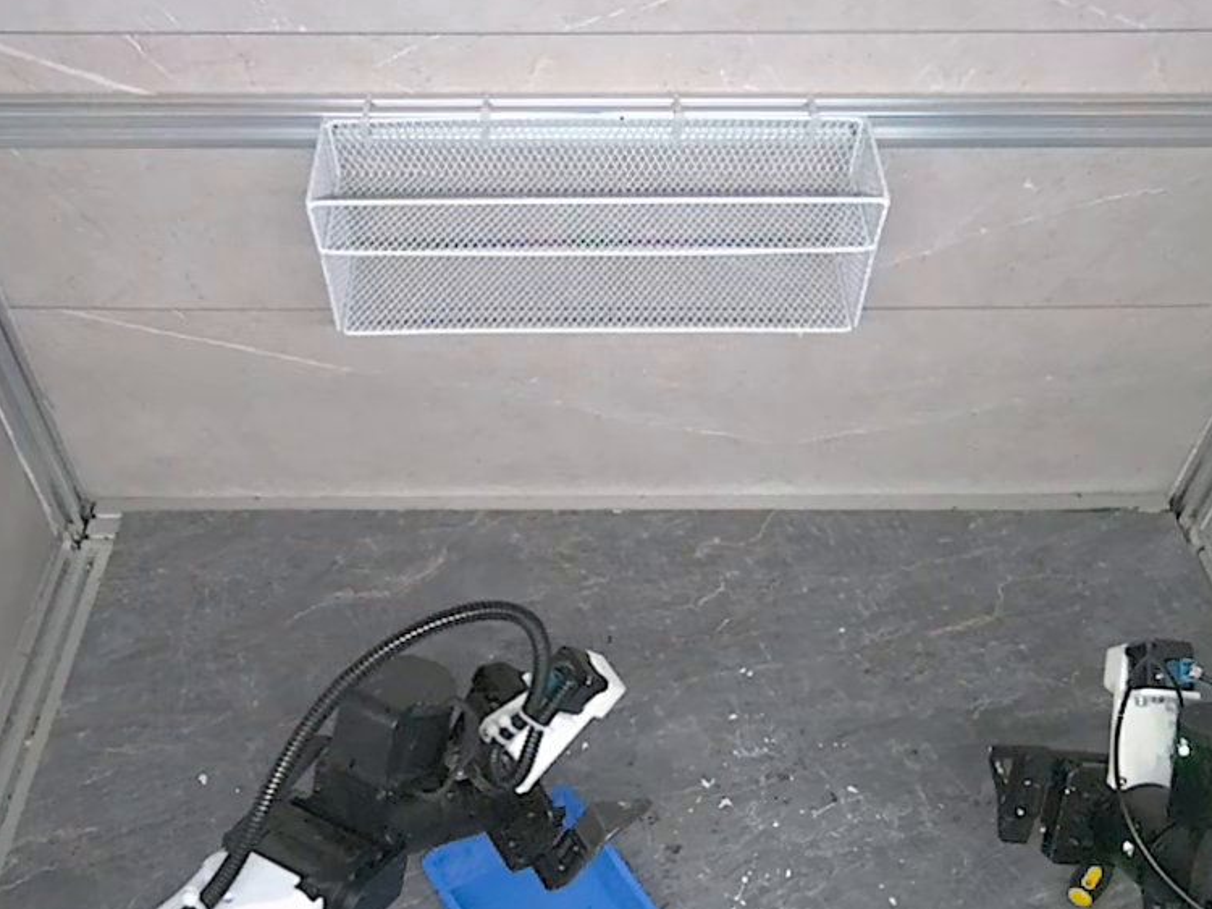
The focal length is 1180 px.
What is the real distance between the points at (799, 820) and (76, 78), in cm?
83.7
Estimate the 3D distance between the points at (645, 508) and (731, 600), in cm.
14.9
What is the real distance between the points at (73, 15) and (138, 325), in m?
0.282
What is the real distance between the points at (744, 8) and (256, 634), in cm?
68.8
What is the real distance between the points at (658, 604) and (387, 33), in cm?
55.3
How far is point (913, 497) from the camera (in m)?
1.262
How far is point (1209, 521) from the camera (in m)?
1.272
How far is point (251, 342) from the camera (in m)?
1.119
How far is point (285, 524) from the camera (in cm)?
122.0
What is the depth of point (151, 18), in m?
0.890
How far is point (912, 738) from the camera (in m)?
1.059
